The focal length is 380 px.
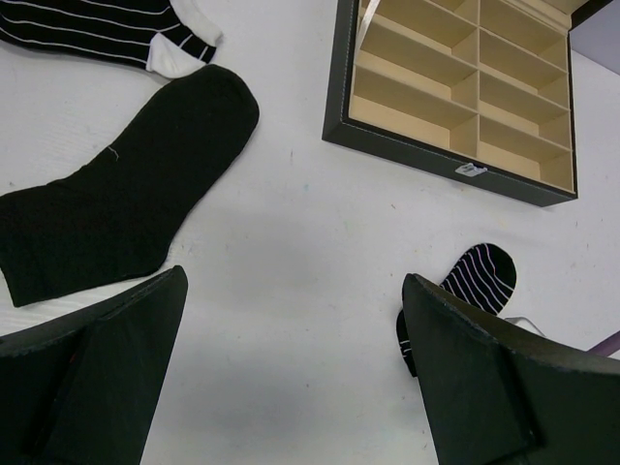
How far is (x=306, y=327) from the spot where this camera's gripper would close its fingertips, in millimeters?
222

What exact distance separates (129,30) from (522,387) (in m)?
0.385

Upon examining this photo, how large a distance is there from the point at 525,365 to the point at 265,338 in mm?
297

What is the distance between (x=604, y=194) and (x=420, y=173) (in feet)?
1.157

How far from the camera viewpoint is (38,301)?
11.08 inches

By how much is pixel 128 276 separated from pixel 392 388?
0.274m

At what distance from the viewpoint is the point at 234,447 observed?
1.045 feet

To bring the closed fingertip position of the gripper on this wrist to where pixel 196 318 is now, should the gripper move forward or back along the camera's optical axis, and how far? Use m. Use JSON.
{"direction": "forward", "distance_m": 0.174}

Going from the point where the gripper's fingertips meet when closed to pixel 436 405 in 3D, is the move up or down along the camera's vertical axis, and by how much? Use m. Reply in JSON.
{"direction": "down", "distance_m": 0.033}

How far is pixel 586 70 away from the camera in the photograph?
2.008ft

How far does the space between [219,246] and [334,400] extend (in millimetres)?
182

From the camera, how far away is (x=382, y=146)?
1.306ft

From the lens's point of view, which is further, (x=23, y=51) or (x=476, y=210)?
(x=476, y=210)

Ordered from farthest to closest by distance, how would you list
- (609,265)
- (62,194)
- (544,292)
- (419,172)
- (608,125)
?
(608,125), (609,265), (544,292), (419,172), (62,194)

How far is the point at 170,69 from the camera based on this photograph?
33.7 cm

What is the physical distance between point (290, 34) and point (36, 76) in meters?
0.239

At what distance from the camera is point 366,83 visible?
0.398m

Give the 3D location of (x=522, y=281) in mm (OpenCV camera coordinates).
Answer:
(273, 59, 480)

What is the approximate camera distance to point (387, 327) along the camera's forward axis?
1.290ft

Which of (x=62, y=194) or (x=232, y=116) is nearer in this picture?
(x=62, y=194)

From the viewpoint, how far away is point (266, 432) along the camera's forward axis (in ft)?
1.085

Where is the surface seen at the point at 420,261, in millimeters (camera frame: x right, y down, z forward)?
(125, 29, 423)

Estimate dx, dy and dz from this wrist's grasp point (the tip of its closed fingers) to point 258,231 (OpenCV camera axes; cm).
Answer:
(-4.1, -2.1, 20.7)

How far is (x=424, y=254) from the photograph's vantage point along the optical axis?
427mm

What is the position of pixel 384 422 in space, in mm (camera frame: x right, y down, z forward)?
(75, 187, 375)

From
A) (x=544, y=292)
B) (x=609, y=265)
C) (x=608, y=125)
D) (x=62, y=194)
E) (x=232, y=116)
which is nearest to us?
(x=62, y=194)

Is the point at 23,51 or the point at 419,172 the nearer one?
the point at 23,51
